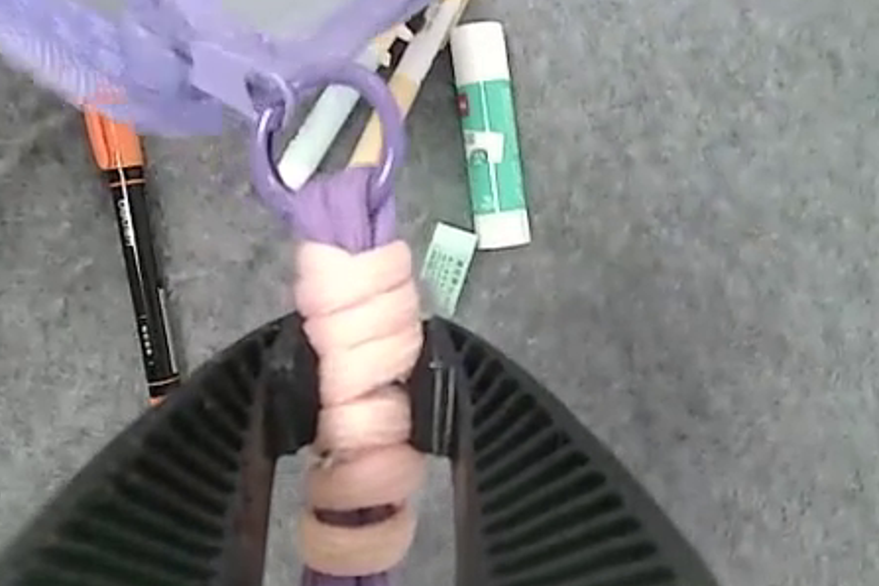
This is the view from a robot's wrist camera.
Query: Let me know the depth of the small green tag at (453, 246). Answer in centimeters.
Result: 32.0 centimeters
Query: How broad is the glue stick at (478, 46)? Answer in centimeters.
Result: 1.8 centimeters
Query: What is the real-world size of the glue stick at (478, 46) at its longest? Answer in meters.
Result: 0.082 meters
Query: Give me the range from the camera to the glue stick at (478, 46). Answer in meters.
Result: 0.320 meters
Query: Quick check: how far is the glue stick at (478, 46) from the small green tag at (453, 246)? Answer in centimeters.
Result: 7.3 centimeters
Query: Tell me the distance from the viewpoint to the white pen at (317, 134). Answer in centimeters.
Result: 30.5 centimeters
